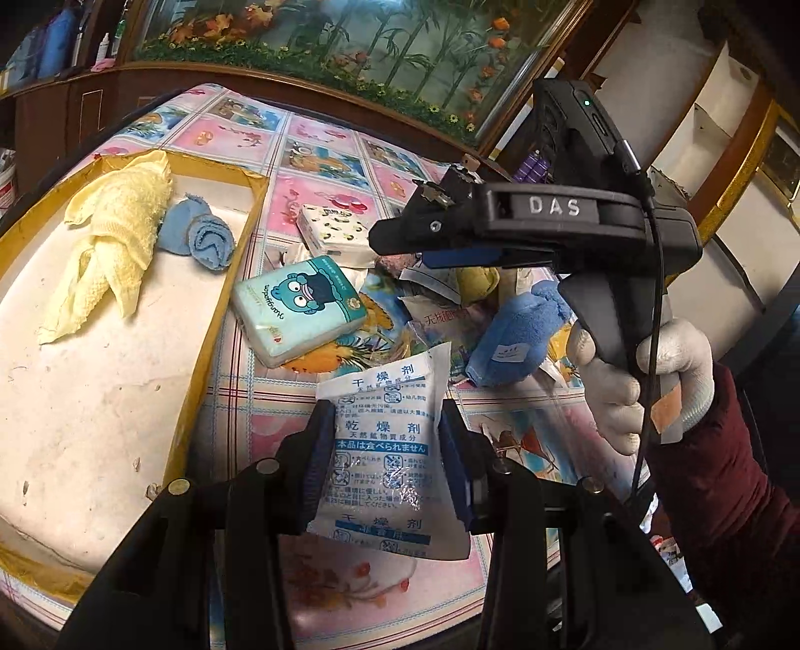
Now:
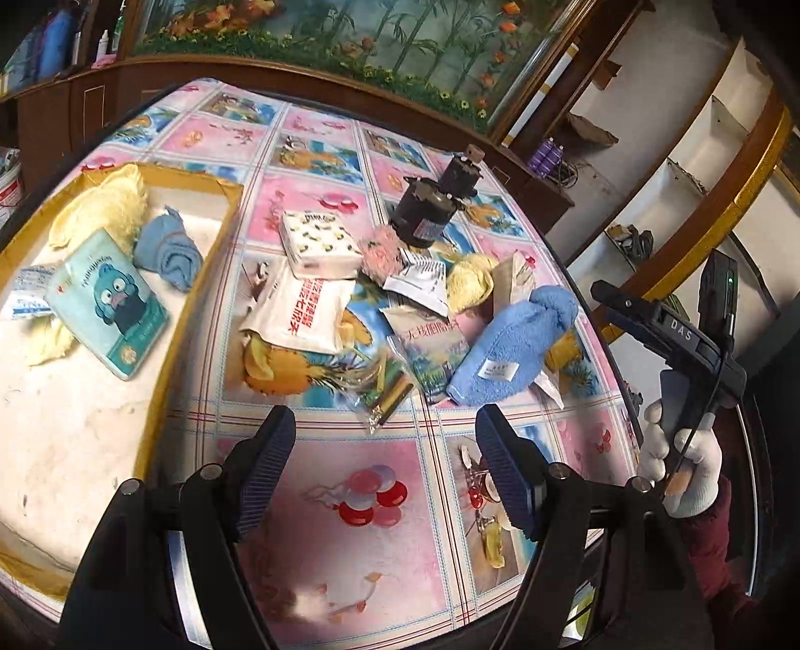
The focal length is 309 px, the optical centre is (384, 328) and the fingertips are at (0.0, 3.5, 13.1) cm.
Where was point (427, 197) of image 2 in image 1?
[435, 199]
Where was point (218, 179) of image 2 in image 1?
[244, 170]
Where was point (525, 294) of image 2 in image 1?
[527, 286]
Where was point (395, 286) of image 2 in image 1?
[411, 277]
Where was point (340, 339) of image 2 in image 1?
[364, 324]
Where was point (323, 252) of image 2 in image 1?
[345, 240]
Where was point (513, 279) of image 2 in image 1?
[518, 272]
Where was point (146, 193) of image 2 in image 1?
[172, 179]
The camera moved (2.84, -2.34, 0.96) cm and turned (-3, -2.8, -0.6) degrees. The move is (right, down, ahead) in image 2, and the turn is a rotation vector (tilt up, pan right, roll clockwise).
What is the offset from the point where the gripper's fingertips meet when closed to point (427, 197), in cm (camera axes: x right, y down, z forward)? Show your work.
Match in image 1: (435, 199)
Lens distortion: small
With the camera's turn undone = (435, 199) rotated by (3, 2.8, 0.6) degrees = (454, 179)
Disparity in x = 454 - 427 = 27 px
Pixels from centre = 454 - 384 = 70 px
Depth = (focal length * move right - pixels from centre * move ahead) / disparity = (309 * 2.84 - 70 * 0.96) / 27 = (877.56 - 67.2) / 27 = 810.36 / 27 = 30.0 cm
Right of the camera: about 4.5 cm
Down from the camera: about -13.6 cm
From the fingertips = (right, down, depth) - fingertips = (4.5, -13.6, 30.0) - (0.0, 3.5, 13.1) = (4.5, -17.1, 16.9) cm
Would the fingertips close on that exact spot? no
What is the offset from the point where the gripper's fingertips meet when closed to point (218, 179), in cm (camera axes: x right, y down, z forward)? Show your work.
Match in image 1: (244, 170)
Lens distortion: too large to triangulate
Estimated depth: about 20.3 cm
Right of the camera: about -13.5 cm
Down from the camera: about -12.0 cm
From the fingertips = (right, down, depth) - fingertips = (-13.5, -12.0, 20.3) - (0.0, 3.5, 13.1) = (-13.5, -15.5, 7.2) cm
Would the fingertips close on that exact spot? no
